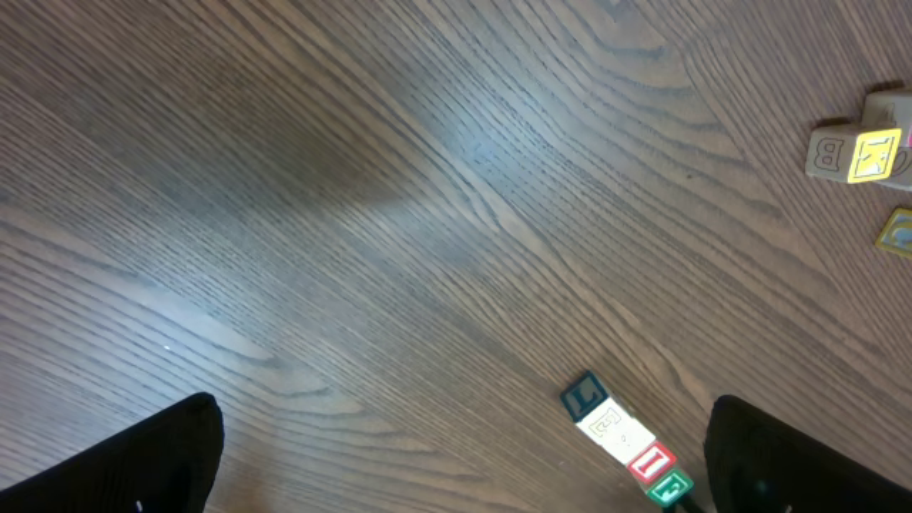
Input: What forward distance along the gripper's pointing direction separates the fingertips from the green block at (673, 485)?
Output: approximately 16.8 centimeters
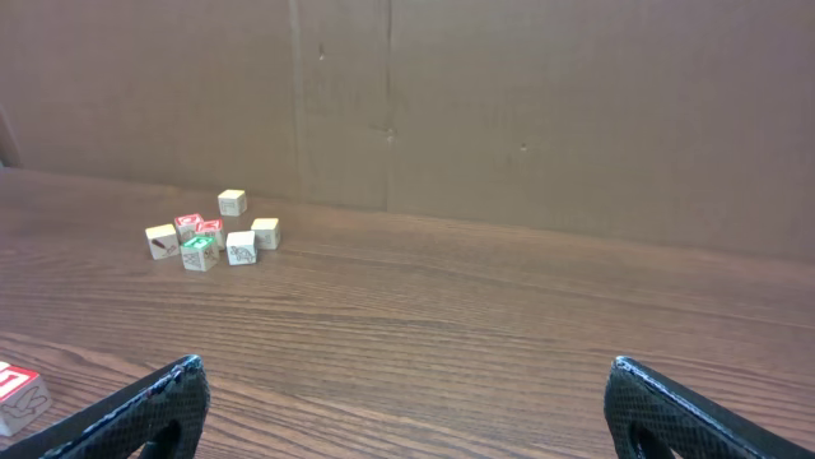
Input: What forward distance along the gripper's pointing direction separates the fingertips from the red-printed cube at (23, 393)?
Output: approximately 13.7 centimeters
